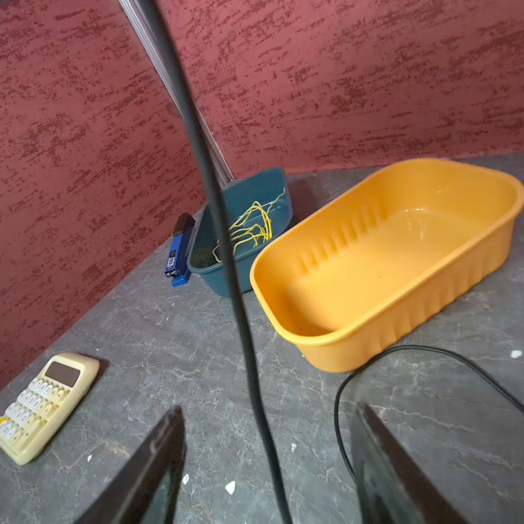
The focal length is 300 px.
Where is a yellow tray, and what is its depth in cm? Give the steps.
Pixel: (372, 264)
Endpoints: (351, 188), (437, 312)
Apparent span = √((437 - 351)² + (312 - 188)²) = 151 px
Actual span ≈ 16.7 cm
Distance = focal length · actual span / apparent span = 300 · 16.7 / 151 = 33.2 cm
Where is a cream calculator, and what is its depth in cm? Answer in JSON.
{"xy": [43, 406], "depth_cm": 39.4}
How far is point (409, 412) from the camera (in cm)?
22.2
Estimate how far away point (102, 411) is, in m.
0.375
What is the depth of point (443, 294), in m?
0.252
